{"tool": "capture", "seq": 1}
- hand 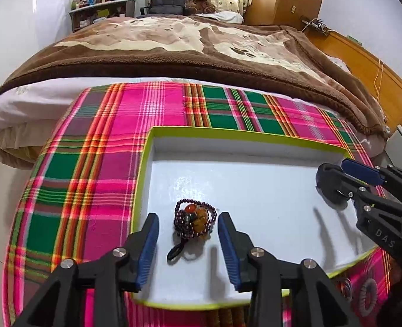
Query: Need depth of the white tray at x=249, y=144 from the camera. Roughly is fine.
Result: about 8 inches
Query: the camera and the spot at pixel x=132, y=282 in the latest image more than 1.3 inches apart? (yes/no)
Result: yes
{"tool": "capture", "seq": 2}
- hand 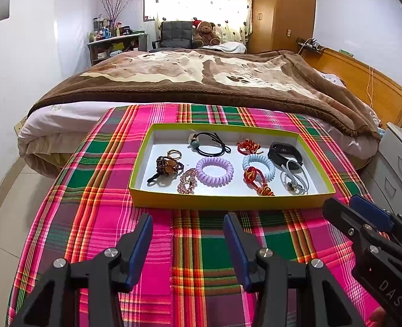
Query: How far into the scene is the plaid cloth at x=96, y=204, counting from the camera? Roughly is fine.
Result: about 8 inches
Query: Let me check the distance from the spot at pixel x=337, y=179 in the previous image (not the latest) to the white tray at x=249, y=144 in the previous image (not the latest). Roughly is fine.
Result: about 5 inches
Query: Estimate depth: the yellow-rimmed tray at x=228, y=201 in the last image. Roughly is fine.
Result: about 8 inches
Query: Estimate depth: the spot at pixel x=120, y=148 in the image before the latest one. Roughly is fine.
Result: about 7 inches
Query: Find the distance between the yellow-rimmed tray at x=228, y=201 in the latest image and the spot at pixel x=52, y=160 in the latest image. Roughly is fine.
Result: about 27 inches
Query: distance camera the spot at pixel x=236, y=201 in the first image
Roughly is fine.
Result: about 7 inches
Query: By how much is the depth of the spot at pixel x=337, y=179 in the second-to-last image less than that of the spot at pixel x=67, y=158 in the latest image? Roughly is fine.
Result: 14 inches
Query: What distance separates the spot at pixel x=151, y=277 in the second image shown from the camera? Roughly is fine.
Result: about 6 inches
